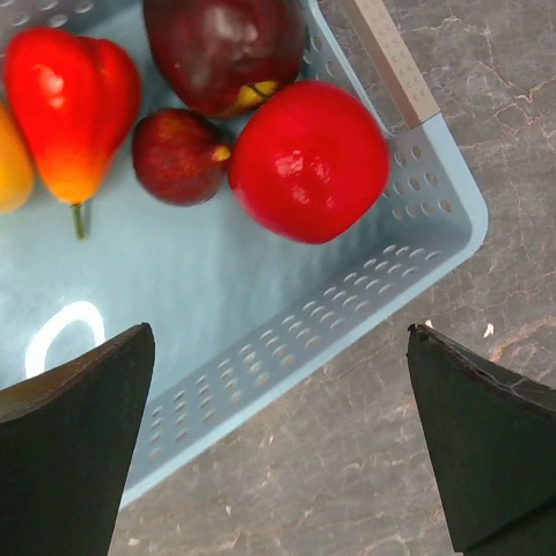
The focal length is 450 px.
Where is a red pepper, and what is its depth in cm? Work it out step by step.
Pixel: (71, 93)
Opposite edges: (28, 145), (141, 95)
Apparent size = √((141 − 28)² + (145 − 95)²) = 124 px
Physical size ≈ 5.6 cm
Depth = focal length × physical size ÷ apparent size = 450 × 5.6 ÷ 124 = 20.3 cm
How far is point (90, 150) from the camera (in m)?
0.212
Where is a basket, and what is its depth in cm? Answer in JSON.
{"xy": [297, 336], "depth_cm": 22.6}
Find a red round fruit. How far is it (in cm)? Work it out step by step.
Pixel: (308, 160)
Opposite edges: (254, 219), (365, 108)
Apparent size = √((365 − 254)² + (219 − 108)²) = 157 px
Physical size ≈ 7.5 cm
Depth = focal length × physical size ÷ apparent size = 450 × 7.5 ÷ 157 = 21.5 cm
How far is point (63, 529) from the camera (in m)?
0.089
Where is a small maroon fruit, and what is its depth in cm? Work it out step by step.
Pixel: (175, 154)
Opposite edges: (132, 145), (225, 168)
Apparent size = √((225 − 132)² + (168 − 145)²) = 96 px
Physical size ≈ 4.9 cm
Depth = focal length × physical size ÷ apparent size = 450 × 4.9 ÷ 96 = 23.0 cm
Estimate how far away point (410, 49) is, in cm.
28.7
